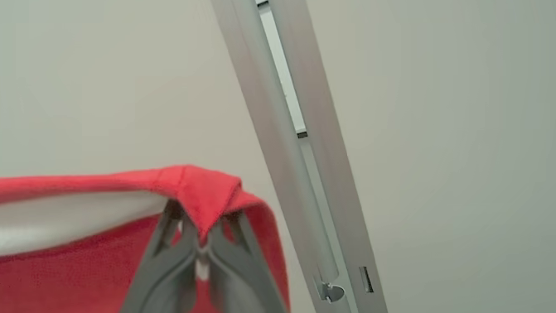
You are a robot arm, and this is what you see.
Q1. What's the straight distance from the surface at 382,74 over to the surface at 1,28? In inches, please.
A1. Approx. 16.6 inches

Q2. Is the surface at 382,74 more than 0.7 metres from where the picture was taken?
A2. No

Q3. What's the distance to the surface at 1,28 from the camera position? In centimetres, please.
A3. Approx. 42.6 centimetres

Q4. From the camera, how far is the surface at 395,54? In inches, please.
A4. Approx. 15.3 inches

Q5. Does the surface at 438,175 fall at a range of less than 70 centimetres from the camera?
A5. Yes

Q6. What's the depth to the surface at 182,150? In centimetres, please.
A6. Approx. 43.7 centimetres

